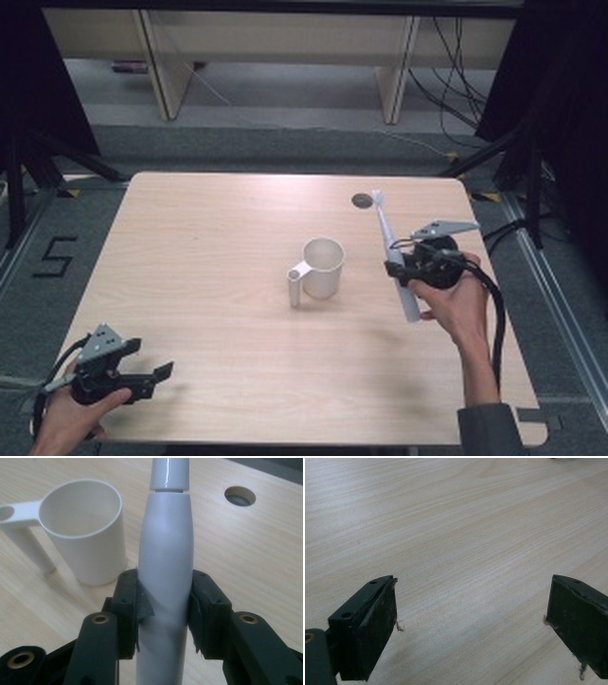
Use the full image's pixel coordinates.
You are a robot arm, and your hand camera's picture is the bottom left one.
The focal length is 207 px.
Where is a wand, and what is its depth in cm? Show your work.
Pixel: (165, 575)
Endpoints: (138, 570), (192, 572)
Apparent size = sqrt((192 - 138)^2 + (572 - 570)^2) = 54 px
Real size ≈ 2.3 cm
Depth = focal length * real size / apparent size = 207 * 2.3 / 54 = 8.8 cm
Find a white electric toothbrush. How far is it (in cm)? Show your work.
Pixel: (165, 552)
Endpoints: (138, 570), (192, 572)
Apparent size = sqrt((192 - 138)^2 + (572 - 570)^2) = 54 px
Real size ≈ 2.3 cm
Depth = focal length * real size / apparent size = 207 * 2.3 / 54 = 8.8 cm
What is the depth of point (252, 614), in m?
0.072
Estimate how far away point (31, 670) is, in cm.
5.4
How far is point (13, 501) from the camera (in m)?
0.334
